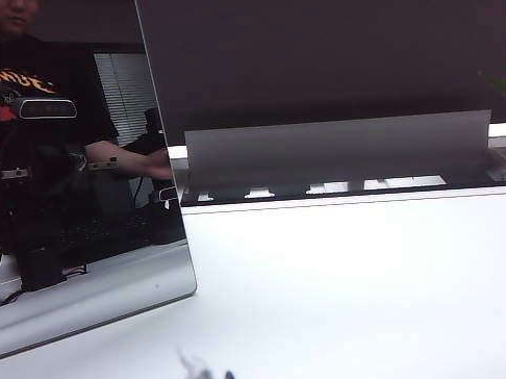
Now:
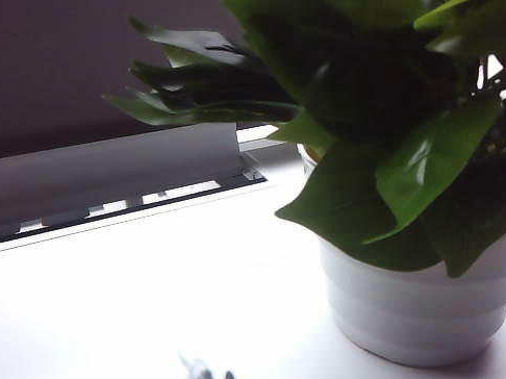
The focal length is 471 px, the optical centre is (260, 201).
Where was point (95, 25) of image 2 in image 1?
[364, 5]
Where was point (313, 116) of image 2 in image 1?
out of view
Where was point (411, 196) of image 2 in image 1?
out of view
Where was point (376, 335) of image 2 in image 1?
out of view
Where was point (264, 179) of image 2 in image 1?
out of view
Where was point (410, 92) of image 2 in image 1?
out of view
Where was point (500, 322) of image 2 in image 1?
out of view
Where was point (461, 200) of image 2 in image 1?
out of view
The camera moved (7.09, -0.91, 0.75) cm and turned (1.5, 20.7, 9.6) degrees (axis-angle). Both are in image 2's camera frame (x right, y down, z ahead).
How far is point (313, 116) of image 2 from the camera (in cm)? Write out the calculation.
Match in image 1: out of view, so can't triangulate
Depth by eye ≈ 16.7 cm
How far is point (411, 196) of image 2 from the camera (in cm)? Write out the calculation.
Match in image 1: out of view, so can't triangulate
Depth by eye ≈ 14.3 cm
